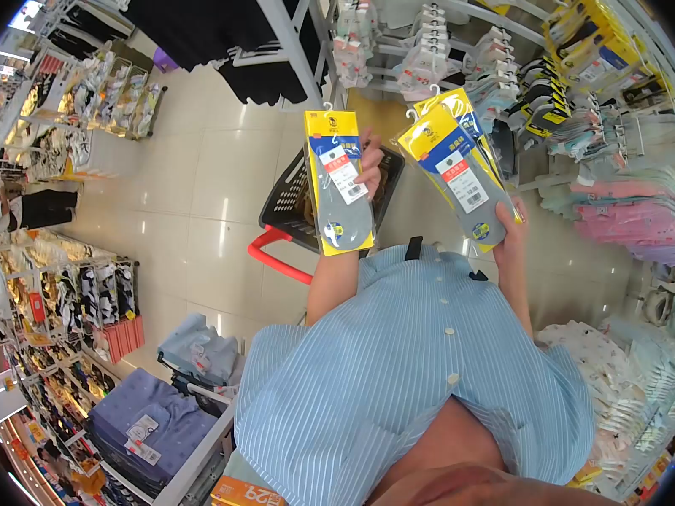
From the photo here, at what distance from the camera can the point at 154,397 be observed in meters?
0.502

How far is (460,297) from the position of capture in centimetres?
35.1

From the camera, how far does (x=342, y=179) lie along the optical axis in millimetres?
402

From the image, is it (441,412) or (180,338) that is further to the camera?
(180,338)

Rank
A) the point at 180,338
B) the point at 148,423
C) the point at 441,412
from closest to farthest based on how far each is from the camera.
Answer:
the point at 441,412, the point at 148,423, the point at 180,338

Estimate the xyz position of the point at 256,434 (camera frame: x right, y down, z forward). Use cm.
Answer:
(-7.6, 17.2, 19.4)

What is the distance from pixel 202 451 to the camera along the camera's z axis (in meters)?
0.394

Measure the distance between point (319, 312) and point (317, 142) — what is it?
281mm

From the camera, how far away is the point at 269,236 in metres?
0.806

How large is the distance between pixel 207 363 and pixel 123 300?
145.5 cm

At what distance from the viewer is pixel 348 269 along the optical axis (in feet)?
1.462

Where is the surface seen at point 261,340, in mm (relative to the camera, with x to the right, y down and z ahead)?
(-109, 127, 351)

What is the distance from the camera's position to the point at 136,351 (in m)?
1.578

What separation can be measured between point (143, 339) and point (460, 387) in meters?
2.389

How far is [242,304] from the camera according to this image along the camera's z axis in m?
1.694

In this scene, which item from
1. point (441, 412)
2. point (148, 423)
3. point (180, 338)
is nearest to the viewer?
point (441, 412)

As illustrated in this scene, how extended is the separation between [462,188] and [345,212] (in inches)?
7.48

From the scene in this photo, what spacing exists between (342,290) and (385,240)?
1.035 m

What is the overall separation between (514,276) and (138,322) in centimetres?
245.6

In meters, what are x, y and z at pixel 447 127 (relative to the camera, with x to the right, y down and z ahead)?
(0.166, -0.189, 0.332)

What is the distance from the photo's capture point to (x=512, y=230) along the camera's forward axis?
0.343 meters
